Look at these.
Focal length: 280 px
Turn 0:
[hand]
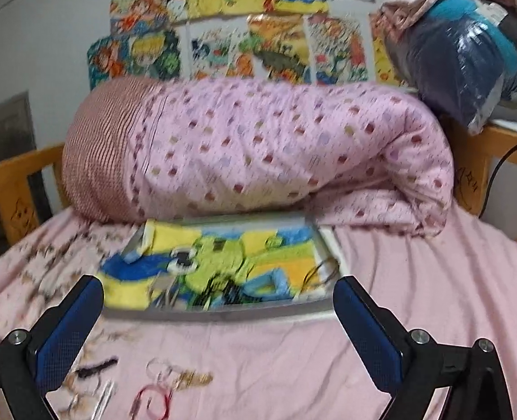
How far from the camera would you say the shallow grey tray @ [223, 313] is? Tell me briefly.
Around 33 centimetres.
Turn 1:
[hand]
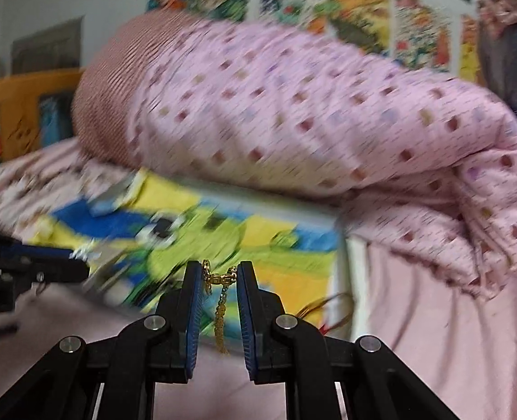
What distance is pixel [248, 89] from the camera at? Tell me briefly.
The depth is 38 centimetres.
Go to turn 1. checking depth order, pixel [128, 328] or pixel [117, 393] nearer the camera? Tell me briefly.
It looks like pixel [117, 393] is nearer.
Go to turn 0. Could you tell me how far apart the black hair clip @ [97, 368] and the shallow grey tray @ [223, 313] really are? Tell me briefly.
Somewhere around 18 centimetres.
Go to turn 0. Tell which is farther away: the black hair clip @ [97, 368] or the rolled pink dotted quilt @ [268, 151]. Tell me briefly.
Farther: the rolled pink dotted quilt
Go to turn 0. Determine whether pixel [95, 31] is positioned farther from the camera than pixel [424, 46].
yes
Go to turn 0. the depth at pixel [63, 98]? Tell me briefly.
110 centimetres, roughly.
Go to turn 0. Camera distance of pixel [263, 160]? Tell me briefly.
It's roughly 49 centimetres from the lens.
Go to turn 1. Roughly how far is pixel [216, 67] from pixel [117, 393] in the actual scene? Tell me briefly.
That's roughly 48 centimetres.
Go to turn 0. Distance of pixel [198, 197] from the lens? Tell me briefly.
Roughly 53 centimetres.
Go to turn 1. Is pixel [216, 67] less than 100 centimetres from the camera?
yes
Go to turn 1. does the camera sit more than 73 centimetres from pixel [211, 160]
no
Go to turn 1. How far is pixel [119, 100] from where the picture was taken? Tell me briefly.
44 centimetres.
